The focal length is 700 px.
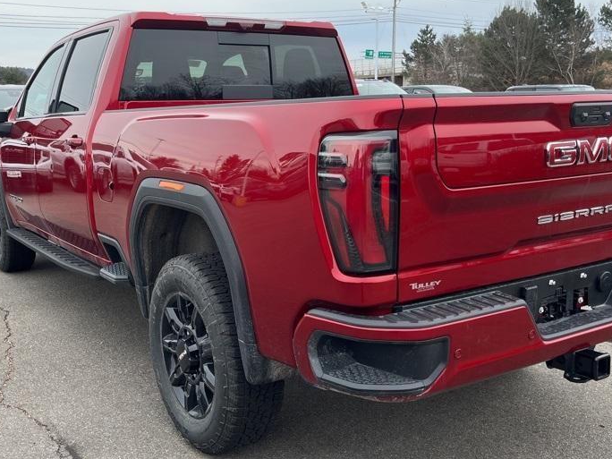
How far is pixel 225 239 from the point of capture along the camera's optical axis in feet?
8.56

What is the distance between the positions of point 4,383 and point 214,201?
2005mm

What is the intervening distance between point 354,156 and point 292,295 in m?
0.55

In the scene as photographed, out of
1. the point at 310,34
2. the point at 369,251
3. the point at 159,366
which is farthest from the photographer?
the point at 310,34

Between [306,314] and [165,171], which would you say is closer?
[306,314]

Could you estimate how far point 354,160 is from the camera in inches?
84.6

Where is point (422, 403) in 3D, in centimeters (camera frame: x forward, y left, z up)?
(357, -59, -88)

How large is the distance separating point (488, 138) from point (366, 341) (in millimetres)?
781

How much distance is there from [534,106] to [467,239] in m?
0.52

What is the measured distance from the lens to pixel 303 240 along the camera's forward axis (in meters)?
2.28

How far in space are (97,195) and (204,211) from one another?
129 cm

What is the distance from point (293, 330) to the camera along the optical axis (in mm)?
2431

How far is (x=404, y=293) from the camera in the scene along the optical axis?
7.45 feet

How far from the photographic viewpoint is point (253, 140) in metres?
2.44

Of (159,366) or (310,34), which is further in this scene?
(310,34)

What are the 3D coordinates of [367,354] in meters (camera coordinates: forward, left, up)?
(2.31, -0.20, -0.41)

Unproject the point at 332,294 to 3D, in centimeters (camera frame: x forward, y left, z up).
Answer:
(225, -8, -21)

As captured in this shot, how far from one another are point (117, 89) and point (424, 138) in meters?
2.21

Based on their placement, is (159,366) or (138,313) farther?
(138,313)

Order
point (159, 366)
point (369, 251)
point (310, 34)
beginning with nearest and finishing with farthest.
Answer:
point (369, 251) < point (159, 366) < point (310, 34)

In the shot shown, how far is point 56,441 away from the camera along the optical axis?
10.4 ft

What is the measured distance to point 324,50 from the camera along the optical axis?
4.67m

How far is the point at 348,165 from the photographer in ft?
7.08
